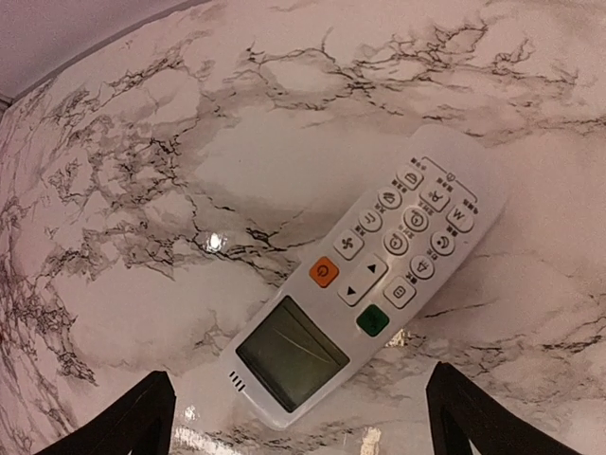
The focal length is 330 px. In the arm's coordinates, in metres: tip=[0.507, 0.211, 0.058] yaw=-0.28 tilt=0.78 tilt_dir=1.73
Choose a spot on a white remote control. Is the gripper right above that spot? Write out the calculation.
White remote control: at (407, 234)
Going straight down, the gripper lands at: (327, 372)
Offset right in the picture: about 0.032 m
Offset up in the picture: about 0.052 m
Picture right, in the arm's axes = (cos(yaw), sin(yaw)) = (cos(-0.28), sin(-0.28)) = (0.961, -0.276)
Picture up, in the arm's axes = (-sin(yaw), cos(yaw)) = (0.276, 0.961)
Move = offset right * picture right + offset up * picture up = 0.032 * (0.961, -0.276) + 0.052 * (0.276, 0.961) = (0.045, 0.041) m
Goal = tip + move = (0.507, 0.211) + (0.045, 0.041) = (0.552, 0.252) m
Length of the move = sqrt(0.045^2 + 0.041^2) = 0.061 m
Lined up (within 0.02 m)? 0.061 >= 0.02, so no
